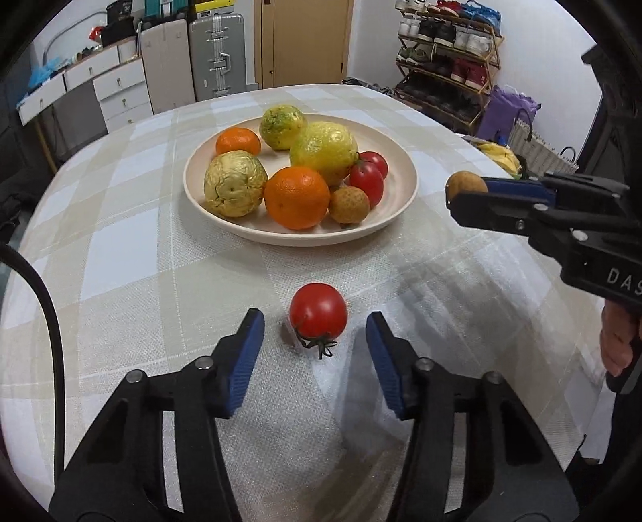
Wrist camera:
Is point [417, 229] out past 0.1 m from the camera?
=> Yes.
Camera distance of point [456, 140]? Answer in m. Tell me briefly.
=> Point [456, 140] sits 0.373 m from the camera.
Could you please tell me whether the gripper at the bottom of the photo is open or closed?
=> It is open.
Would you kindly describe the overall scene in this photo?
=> A round table with a pale checked tablecloth stands in a room, holding a plate of assorted round produce. Black jaws with blue pads reach in from the bottom edge, and another hand-held gripper is visible on the right. Suitcases, white drawers, a door and a shoe rack can be seen in the background.
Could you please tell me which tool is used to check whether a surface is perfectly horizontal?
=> A spirit level.
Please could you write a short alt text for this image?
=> A view from a gripper reaching across a checked tablecloth near a plate of colourful produce.
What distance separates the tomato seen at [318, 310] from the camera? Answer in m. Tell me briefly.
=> In this image, the depth of the tomato seen at [318, 310] is roughly 0.120 m.
